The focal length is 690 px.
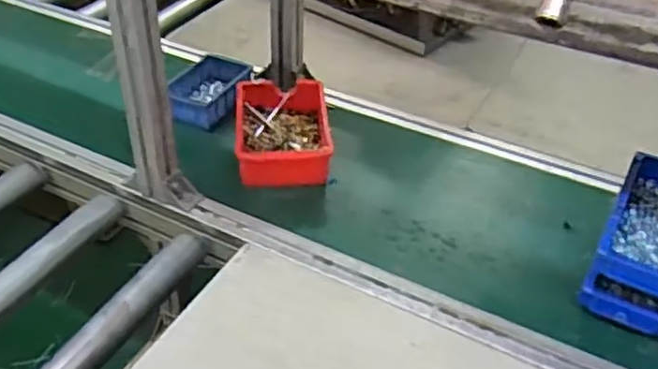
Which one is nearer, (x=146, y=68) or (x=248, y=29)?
(x=146, y=68)

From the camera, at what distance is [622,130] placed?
1.073 metres

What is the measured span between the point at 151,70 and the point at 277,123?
0.276 m

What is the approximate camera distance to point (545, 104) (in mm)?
1124

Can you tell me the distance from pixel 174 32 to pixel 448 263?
768 millimetres

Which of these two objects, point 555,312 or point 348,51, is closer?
point 555,312

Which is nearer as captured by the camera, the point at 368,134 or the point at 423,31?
the point at 368,134

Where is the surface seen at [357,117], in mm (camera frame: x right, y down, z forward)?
(45, -108, 1115)

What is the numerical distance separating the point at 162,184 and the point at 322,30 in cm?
54.0

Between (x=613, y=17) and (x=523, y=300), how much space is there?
0.384 m

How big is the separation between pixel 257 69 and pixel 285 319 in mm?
532

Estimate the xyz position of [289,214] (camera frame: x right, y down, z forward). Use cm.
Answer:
(-5.4, 4.0, 93.6)

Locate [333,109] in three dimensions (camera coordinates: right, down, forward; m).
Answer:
(0.006, -0.122, 1.116)

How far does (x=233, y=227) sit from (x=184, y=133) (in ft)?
0.696

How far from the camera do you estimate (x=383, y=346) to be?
0.761m

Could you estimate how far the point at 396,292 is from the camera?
82.1 centimetres

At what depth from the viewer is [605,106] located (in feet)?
3.524

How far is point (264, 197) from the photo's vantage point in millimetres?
962

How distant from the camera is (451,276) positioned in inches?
33.47

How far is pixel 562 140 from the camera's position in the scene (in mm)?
1093

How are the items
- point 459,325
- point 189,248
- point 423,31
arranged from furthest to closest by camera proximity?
1. point 423,31
2. point 189,248
3. point 459,325

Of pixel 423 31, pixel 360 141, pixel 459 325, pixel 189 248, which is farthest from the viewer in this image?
pixel 423 31

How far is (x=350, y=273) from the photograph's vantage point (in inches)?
33.25
